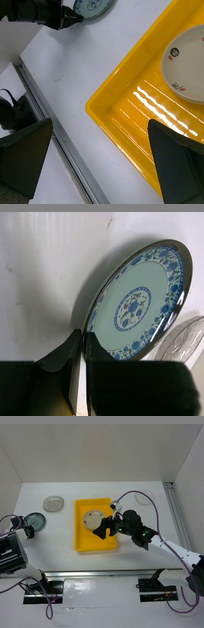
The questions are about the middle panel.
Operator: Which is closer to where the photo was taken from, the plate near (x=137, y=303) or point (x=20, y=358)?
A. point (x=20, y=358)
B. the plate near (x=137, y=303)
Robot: A.
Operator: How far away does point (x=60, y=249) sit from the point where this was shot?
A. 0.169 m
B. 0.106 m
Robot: B.
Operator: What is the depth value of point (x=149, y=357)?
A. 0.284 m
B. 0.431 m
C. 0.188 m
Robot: A.
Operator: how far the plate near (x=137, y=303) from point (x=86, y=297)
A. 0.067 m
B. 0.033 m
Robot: A.
